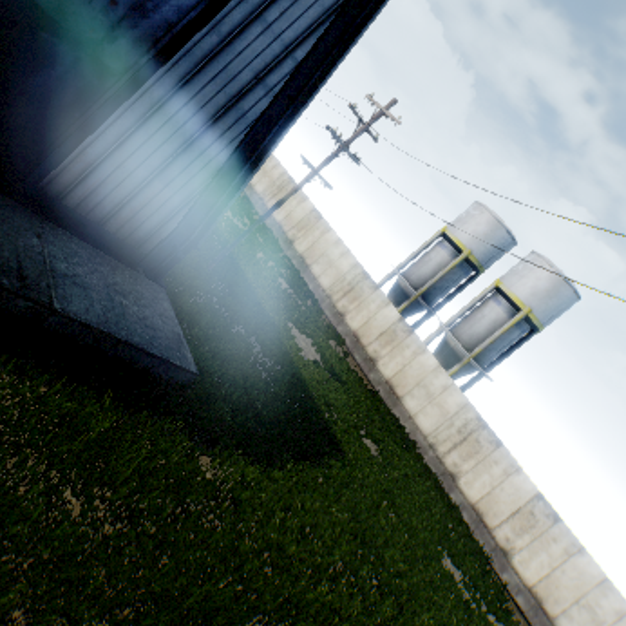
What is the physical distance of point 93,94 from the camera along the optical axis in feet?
37.6

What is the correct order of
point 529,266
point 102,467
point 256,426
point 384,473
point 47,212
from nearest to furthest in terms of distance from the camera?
point 102,467
point 47,212
point 256,426
point 384,473
point 529,266

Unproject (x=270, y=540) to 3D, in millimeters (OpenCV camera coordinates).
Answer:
(-934, 4565, 13055)

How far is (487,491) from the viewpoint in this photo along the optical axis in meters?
29.1

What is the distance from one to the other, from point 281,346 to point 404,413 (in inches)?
461

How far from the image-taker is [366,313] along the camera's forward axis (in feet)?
116

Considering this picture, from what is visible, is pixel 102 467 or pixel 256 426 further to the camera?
pixel 256 426

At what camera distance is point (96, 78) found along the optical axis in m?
11.2

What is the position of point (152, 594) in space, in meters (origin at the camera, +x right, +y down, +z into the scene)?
(-2.43, 4.09, 9.44)

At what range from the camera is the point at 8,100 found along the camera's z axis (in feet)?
35.3

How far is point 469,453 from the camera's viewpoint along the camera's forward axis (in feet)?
98.4

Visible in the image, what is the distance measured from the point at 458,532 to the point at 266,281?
13721 millimetres

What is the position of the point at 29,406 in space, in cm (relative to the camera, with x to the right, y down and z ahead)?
(-449, 140, 932)

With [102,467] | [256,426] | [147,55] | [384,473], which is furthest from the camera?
[384,473]

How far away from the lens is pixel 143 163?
521 inches

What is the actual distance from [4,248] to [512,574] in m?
25.2

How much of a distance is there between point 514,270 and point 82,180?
3134cm

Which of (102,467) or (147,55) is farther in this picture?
(147,55)

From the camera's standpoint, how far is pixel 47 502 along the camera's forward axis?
8.55 m

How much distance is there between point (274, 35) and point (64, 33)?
4565 millimetres

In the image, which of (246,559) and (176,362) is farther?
(176,362)

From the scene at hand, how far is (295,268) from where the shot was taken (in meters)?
38.7

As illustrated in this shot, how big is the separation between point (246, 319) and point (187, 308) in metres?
4.43
